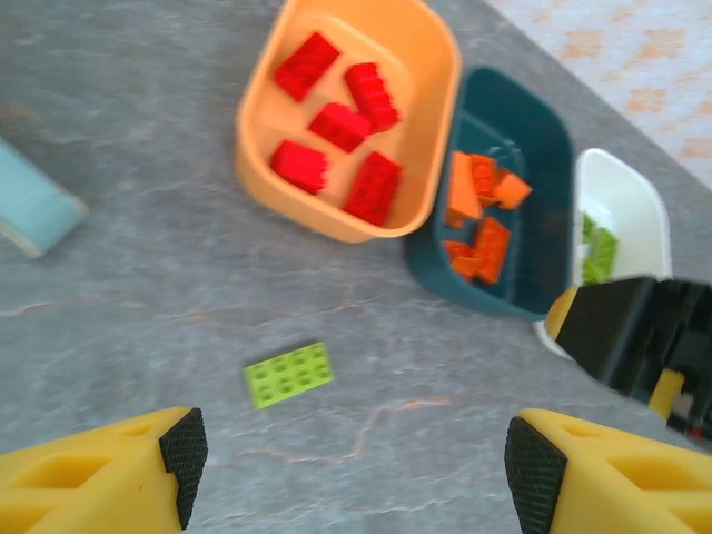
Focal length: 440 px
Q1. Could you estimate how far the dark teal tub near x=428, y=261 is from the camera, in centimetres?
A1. Roughly 37.3 centimetres.

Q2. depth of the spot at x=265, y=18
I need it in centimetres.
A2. Roughly 40.1 centimetres.

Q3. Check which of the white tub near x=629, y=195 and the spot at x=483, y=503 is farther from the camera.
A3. The white tub near x=629, y=195.

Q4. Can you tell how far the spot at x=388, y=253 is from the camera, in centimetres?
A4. Roughly 40.8 centimetres.

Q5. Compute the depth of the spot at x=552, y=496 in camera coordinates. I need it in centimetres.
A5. Roughly 7.5 centimetres.

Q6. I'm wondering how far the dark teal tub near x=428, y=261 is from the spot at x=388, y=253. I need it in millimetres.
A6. Roughly 48 millimetres.

